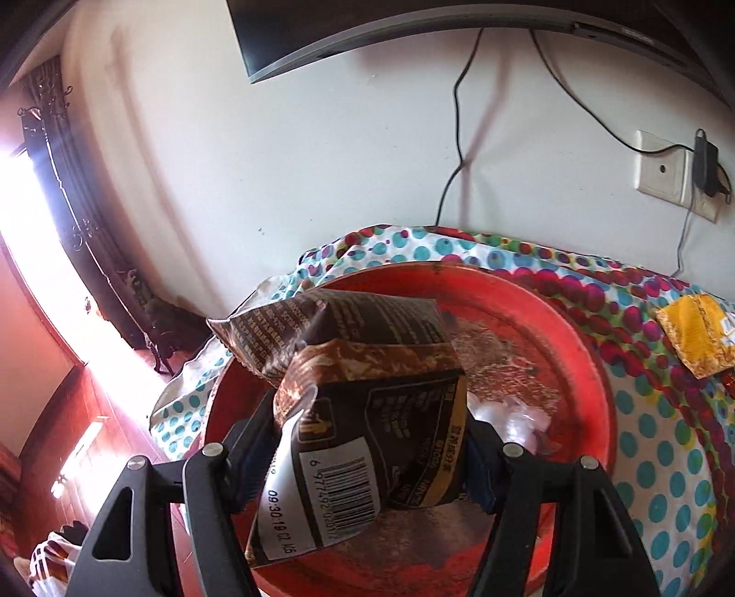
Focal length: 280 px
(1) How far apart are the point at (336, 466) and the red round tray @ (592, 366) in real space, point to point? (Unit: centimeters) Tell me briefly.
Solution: Estimated: 20.4 cm.
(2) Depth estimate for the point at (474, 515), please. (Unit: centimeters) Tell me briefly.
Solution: Around 14.2 cm.
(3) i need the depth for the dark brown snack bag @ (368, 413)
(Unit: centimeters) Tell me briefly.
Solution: 7.6 cm from the camera.
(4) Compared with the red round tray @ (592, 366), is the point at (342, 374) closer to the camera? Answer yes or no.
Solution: yes
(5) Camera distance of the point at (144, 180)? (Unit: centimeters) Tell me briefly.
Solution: I'd say 78.1 cm.
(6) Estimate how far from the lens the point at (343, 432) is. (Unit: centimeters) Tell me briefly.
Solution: Around 7.1 cm.
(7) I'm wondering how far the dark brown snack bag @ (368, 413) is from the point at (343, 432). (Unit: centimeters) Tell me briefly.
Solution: Straight line: 0.9 cm.
